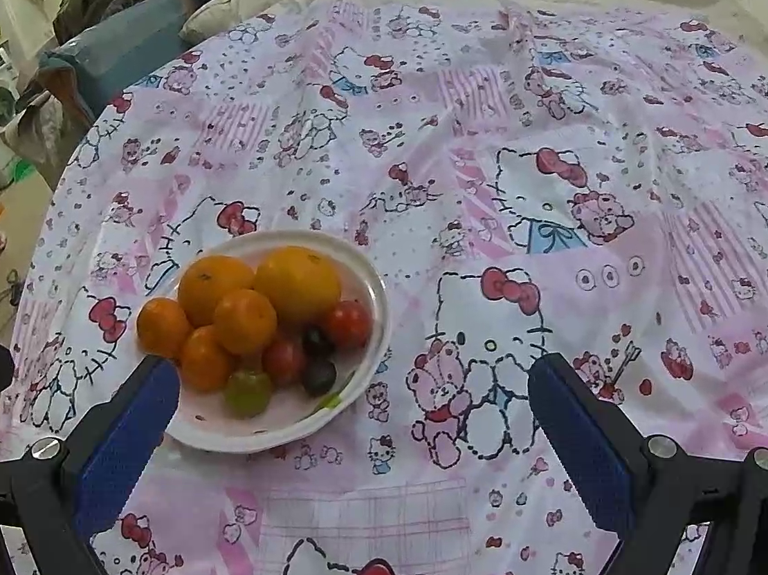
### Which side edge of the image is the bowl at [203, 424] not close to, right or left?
right

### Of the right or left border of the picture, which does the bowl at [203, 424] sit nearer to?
left

